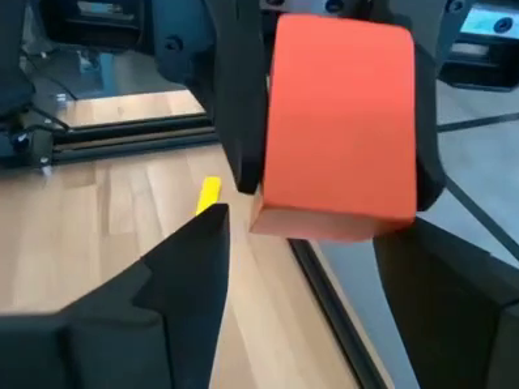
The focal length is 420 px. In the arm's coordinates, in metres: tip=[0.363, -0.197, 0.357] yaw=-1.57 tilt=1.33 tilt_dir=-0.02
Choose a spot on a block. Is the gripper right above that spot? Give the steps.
Block: pixel (337, 127)
Spot straight below the gripper: (311, 225)
Error right in the image: about 0.001 m
Error up in the image: about -0.003 m
Image right, in the arm's axes = (cos(yaw), sin(yaw)) = (cos(-1.57), sin(-1.57)) = (0.001, -1.000)
Image up, in the arm's axes = (-sin(yaw), cos(yaw)) = (1.000, 0.001)
Move = error right * image right + error up * image up = 0.001 * (0.001, -1.000) + (-0.003) * (1.000, 0.001) = (-0.003, -0.001) m
New position = tip + move = (0.363, -0.197) + (-0.003, -0.001) = (0.360, -0.198) m
Length of the move = sqrt((-0.003)^2 + (-0.001)^2) = 0.003 m
Lined up (within 0.02 m)? 0.003 < 0.02, so yes
